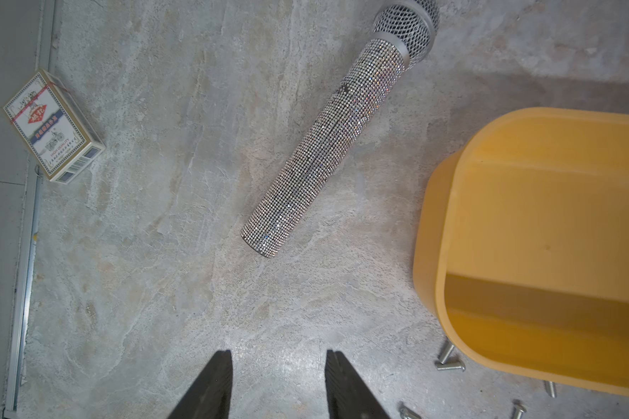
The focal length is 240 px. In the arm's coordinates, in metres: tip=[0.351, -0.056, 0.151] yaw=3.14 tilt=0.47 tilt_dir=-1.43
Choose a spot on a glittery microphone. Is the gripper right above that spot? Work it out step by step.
Glittery microphone: pixel (406, 22)
Spot straight below the gripper: (290, 277)
Error right in the image ≈ 0.086 m
Error up in the image ≈ 0.185 m
Image right, in the arm's axes = (cos(yaw), sin(yaw)) = (cos(3.14), sin(3.14)) = (-1.000, 0.002)
Image up, in the arm's axes = (-sin(yaw), cos(yaw)) = (-0.002, -1.000)
Move = error right * image right + error up * image up = 0.086 * (-1.000, 0.002) + 0.185 * (-0.002, -1.000) = (-0.086, -0.185) m
Goal = tip + move = (0.351, -0.056) + (-0.086, -0.185) = (0.265, -0.241) m
Length of the move = sqrt((-0.086)^2 + (-0.185)^2) = 0.204 m
Lined up (within 0.02 m)? 0.204 >= 0.02, so no
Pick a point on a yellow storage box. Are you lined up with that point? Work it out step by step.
Yellow storage box: pixel (522, 267)
Spot straight below the gripper: (290, 277)
Error right in the image ≈ 0.205 m
Error up in the image ≈ 0.012 m
Image right, in the arm's axes = (cos(yaw), sin(yaw)) = (cos(3.14), sin(3.14)) = (-1.000, 0.002)
Image up, in the arm's axes = (-sin(yaw), cos(yaw)) = (-0.002, -1.000)
Move = error right * image right + error up * image up = 0.205 * (-1.000, 0.002) + 0.012 * (-0.002, -1.000) = (-0.205, -0.012) m
Goal = tip + move = (0.351, -0.056) + (-0.205, -0.012) = (0.146, -0.068) m
Length of the move = sqrt((-0.205)^2 + (-0.012)^2) = 0.205 m
Lined up (within 0.02 m)? 0.205 >= 0.02, so no
